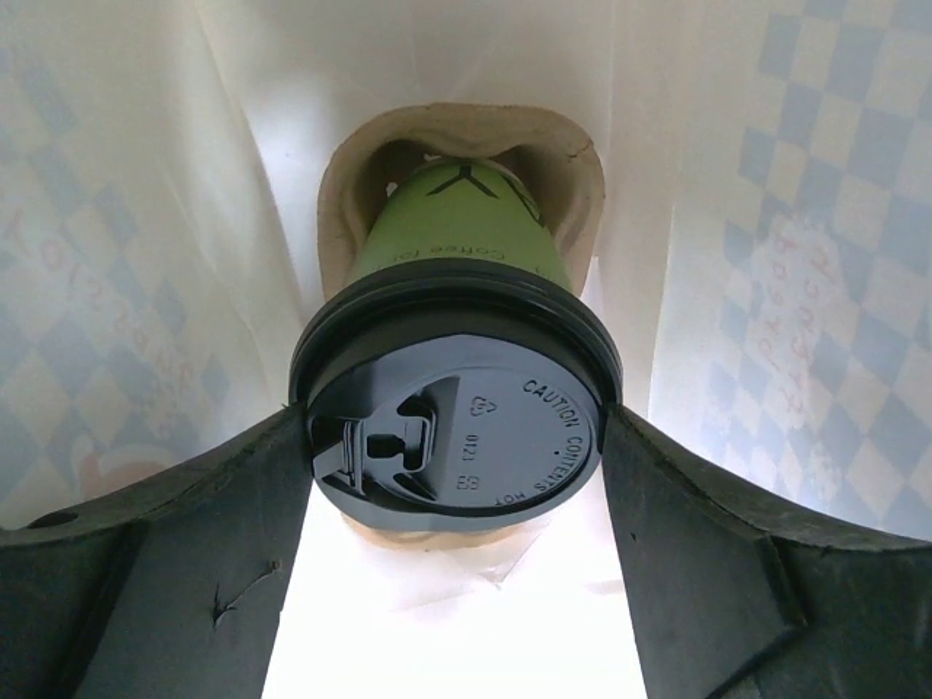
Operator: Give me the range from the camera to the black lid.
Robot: 132 mm
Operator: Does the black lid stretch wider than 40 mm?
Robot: Yes
